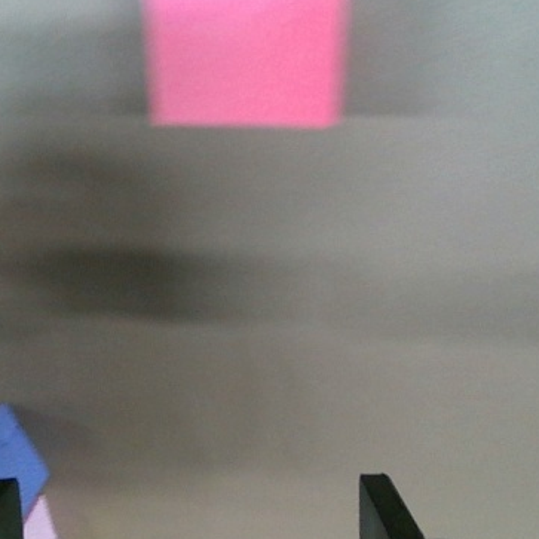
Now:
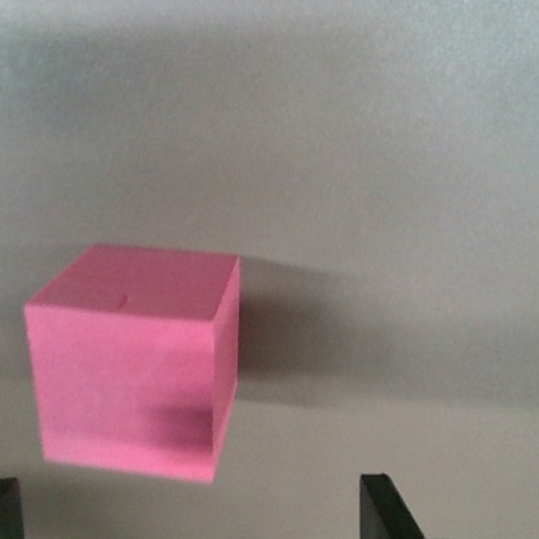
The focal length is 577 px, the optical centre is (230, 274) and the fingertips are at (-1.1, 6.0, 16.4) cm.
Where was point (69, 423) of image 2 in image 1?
[188, 69]
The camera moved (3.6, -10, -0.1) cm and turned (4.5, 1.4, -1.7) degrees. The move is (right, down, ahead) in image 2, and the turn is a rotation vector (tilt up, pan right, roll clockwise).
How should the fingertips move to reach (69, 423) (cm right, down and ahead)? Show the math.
In image 1: (188, 69)
Lens distortion: small
Without the rotation = (188, 69) rotated by (-4.5, -1.4, 1.7) degrees = (180, 117)
Disparity in y = 117 - 423 = -306 px
Pixels from centre = 117 - 274 = -157 px
Depth = (focal length * move down - pixels from centre * move ahead) / disparity = (577 * (-10) - (-157) * (-0.1)) / (-306) = (-5770 - 15.7) / (-306) = -5785.7 / (-306) = 18.9 cm
Right of the camera = (x - centre x) * depth / focal length = (69 - 230) * 18.9 / 577 = -5.3 cm
Down from the camera = (y - centre y) * depth / focal length = (423 - 274) * 18.9 / 577 = 4.9 cm
From the fingertips = (right, down, depth) - fingertips = (-5.3, 4.9, 18.9) - (-1.1, 6.0, 16.4) = (-4.2, -1.1, 2.5) cm
If I closed now, would that point be between the fingertips? no
